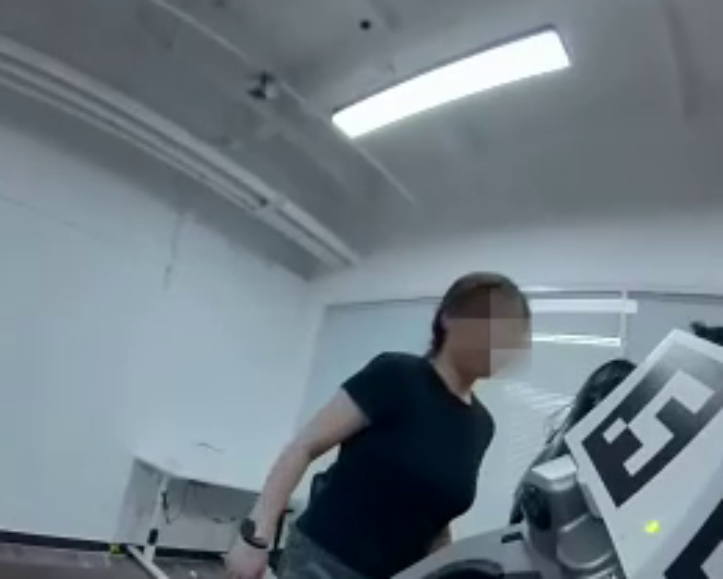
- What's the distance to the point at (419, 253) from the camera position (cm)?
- 337cm.
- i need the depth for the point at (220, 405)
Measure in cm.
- 293cm.
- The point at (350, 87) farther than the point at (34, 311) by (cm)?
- 114cm.
